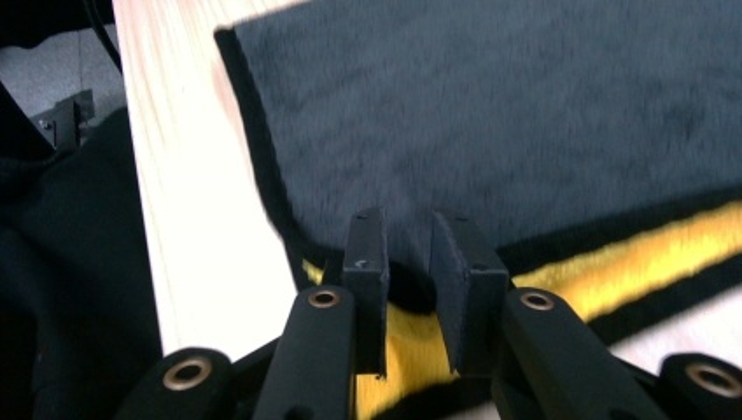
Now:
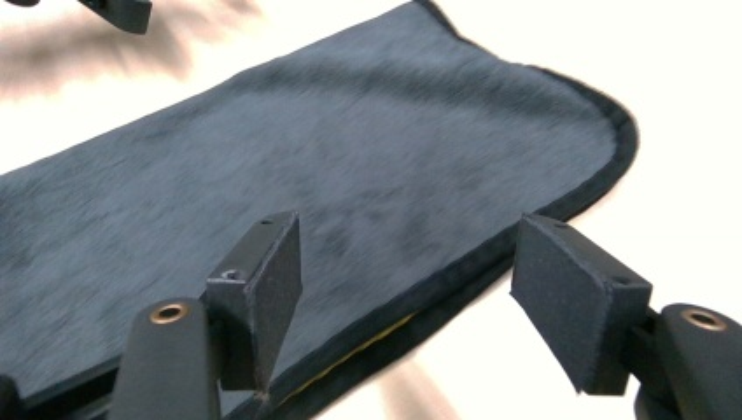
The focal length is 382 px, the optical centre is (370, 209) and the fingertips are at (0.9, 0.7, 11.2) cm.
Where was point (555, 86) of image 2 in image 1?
out of view
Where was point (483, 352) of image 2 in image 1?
out of view
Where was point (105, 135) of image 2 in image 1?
out of view
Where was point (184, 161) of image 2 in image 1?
[449, 19]
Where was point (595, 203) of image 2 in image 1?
out of view
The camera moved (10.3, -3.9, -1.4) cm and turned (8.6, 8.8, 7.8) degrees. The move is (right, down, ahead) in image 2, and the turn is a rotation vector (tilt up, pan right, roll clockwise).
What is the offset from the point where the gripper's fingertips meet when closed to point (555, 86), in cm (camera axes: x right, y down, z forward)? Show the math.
In image 1: out of view, so can't triangulate
Depth ~ 20.3 cm
Right of the camera = (x - centre x) * depth / focal length = (555 - 370) * 20.3 / 382 = 9.8 cm
Down from the camera = (y - centre y) * depth / focal length = (86 - 209) * 20.3 / 382 = -6.5 cm
From the fingertips = (right, down, depth) - fingertips = (9.8, -6.5, 20.3) - (0.9, 0.7, 11.2) = (8.9, -7.2, 9.1) cm
Would the fingertips close on that exact spot? no
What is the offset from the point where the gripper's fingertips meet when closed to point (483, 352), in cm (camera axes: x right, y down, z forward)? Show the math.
In image 1: out of view, so can't triangulate
Depth ~ 14.7 cm
Right of the camera = (x - centre x) * depth / focal length = (483 - 370) * 14.7 / 382 = 4.3 cm
Down from the camera = (y - centre y) * depth / focal length = (352 - 209) * 14.7 / 382 = 5.5 cm
From the fingertips = (right, down, depth) - fingertips = (4.3, 5.5, 14.7) - (0.9, 0.7, 11.2) = (3.4, 4.8, 3.5) cm
Would the fingertips close on that exact spot? no
